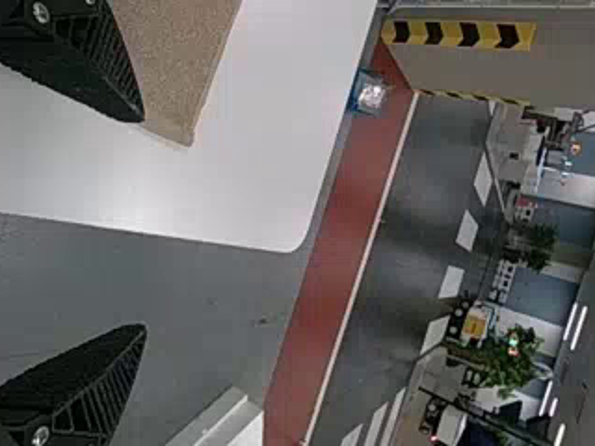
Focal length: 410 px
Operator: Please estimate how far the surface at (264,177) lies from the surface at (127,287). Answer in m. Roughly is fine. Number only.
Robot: 1.1
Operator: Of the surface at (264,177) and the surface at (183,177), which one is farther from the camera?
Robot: surface at (264,177)
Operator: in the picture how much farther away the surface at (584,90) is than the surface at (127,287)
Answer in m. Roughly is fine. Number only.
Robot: 0.9
